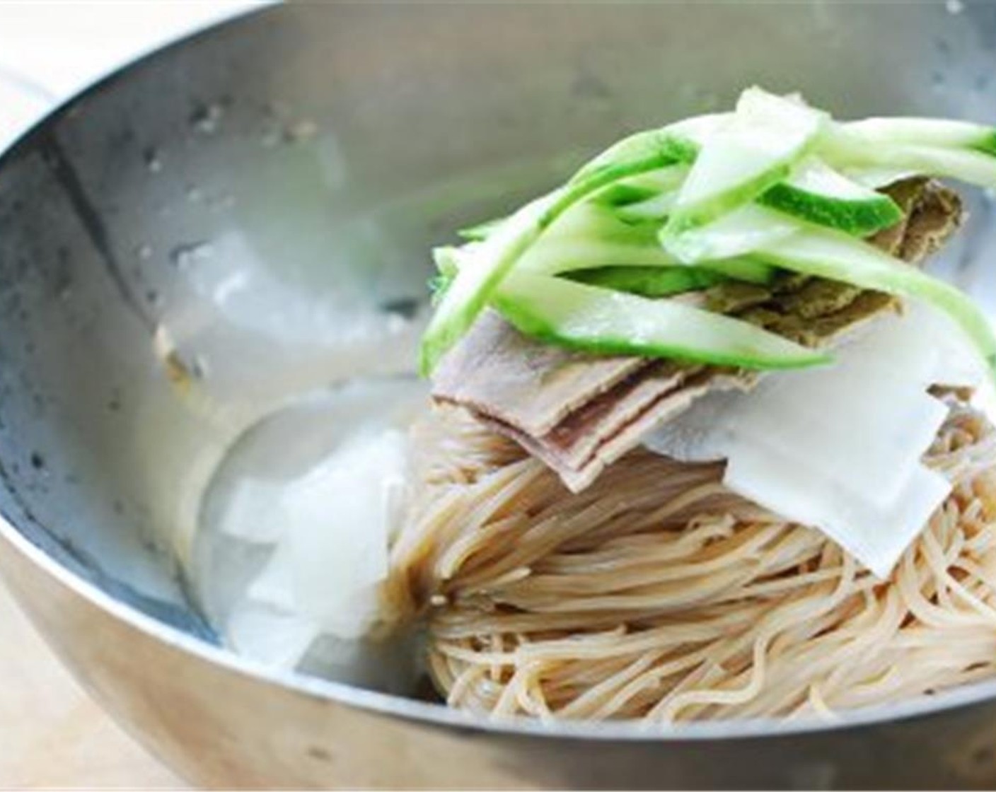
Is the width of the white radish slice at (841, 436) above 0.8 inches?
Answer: yes
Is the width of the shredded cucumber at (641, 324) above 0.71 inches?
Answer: no
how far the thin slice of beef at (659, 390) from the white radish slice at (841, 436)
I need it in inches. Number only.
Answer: 1.2
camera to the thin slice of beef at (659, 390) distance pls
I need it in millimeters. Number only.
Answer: 410
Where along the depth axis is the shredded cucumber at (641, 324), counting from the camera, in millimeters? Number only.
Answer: 414
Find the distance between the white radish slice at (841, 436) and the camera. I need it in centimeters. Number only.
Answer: 42.2
